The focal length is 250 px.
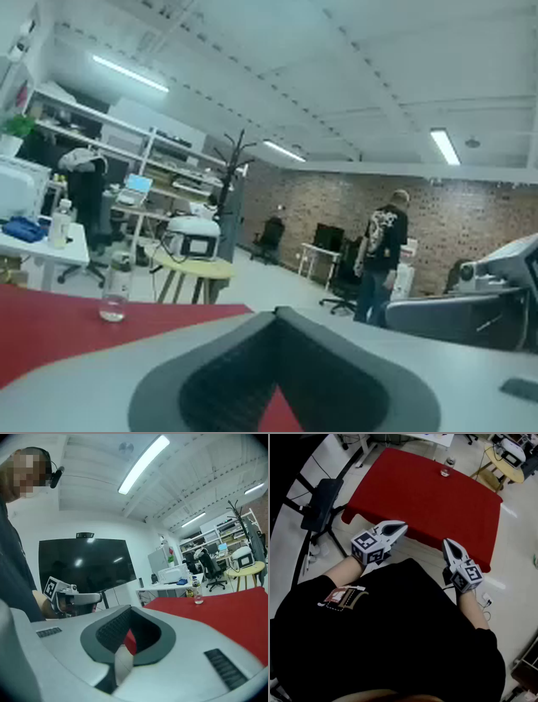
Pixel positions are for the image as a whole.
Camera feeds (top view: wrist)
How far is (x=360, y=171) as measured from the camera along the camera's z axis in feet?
16.893

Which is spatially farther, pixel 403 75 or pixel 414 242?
pixel 414 242

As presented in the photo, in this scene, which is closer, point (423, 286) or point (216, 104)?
point (423, 286)

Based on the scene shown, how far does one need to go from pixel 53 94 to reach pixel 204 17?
2602mm

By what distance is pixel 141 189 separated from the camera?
3345 mm

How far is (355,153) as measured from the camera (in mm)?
5219

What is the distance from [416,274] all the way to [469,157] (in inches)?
90.89

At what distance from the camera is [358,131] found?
4.348 meters

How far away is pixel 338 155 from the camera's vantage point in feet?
18.540

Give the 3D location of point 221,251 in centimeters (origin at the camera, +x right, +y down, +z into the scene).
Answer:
(-39.0, 29.0, 209.7)

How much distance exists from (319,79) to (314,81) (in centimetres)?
9.7

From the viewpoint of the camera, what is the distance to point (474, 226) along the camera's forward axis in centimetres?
360.3

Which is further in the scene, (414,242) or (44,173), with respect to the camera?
(414,242)

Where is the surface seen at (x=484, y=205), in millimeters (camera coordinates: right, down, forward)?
(3605, -100, 3542)

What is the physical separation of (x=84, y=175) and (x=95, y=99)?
3807 millimetres

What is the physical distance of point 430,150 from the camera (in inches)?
153.06

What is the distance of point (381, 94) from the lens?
2718 millimetres

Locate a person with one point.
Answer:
(382, 247)

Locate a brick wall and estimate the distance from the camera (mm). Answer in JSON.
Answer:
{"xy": [477, 221], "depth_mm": 3582}
